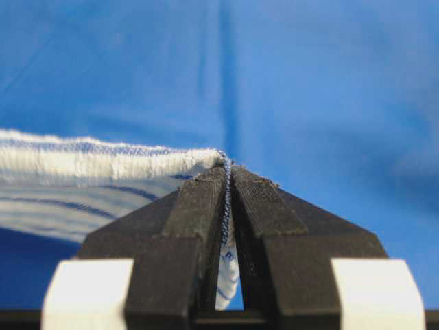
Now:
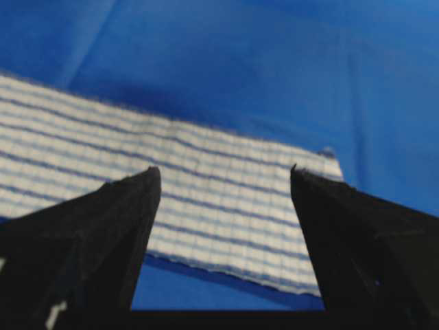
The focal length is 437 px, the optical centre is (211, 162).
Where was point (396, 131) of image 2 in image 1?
[279, 100]
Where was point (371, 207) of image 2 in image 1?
on the gripper
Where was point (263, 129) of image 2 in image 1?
[106, 127]
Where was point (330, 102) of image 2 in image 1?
[196, 70]
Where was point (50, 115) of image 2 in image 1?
out of view
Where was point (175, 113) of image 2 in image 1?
out of view
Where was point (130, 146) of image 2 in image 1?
out of view
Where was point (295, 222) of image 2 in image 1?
hidden
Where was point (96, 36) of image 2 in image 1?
out of view
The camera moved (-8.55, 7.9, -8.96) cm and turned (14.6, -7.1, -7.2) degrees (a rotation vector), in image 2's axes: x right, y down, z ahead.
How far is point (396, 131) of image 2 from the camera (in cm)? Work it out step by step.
In image 1: (279, 100)
Lens distortion: small
Corrected for the turn = (279, 100) rotated by (-14.6, 7.1, 7.2) degrees = (336, 224)
Parallax in y = 224 - 131 = 93 px
Pixels from centre = 224 - 162 = 62 px
Depth = (focal length * move down - pixels from centre * move ahead) / parallax = (437 * 7.9 - 62 * (-8.96)) / 93 = (3452.3 - (-555.52)) / 93 = 4007.82 / 93 = 43.1 cm
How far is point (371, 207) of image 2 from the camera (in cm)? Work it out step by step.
In image 1: it moves with the camera, so can't triangulate
Estimated depth ≈ 10.4 cm
